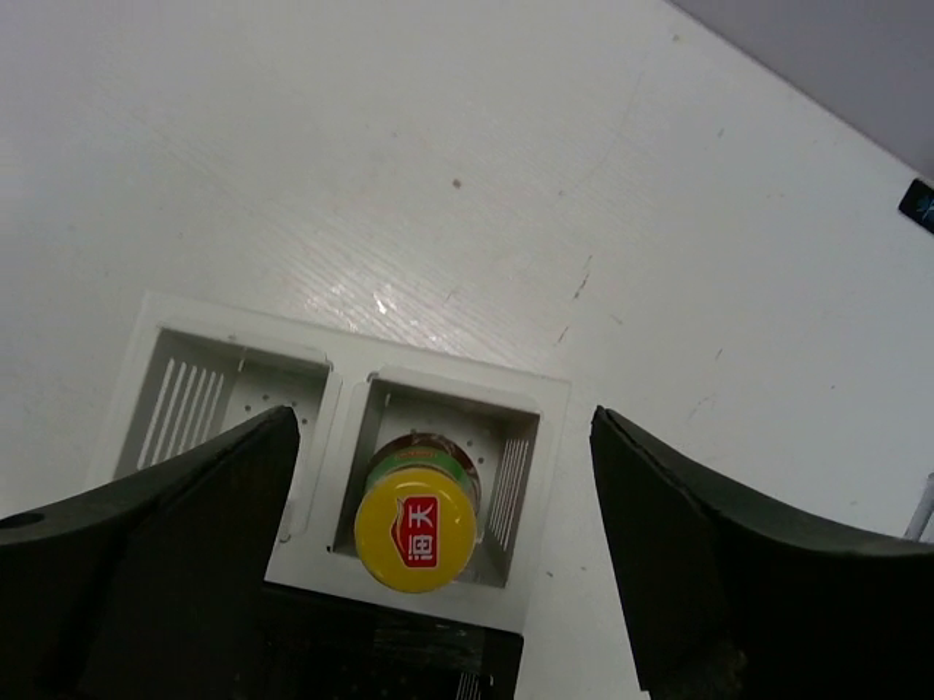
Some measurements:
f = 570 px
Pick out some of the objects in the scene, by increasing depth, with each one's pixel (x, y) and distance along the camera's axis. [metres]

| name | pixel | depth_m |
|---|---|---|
| jar with yellow lid | [416, 518] | 0.152 |
| black plastic object | [305, 645] | 0.225 |
| white plastic basket | [191, 372] | 0.276 |
| gray metal object | [870, 63] | 0.383 |

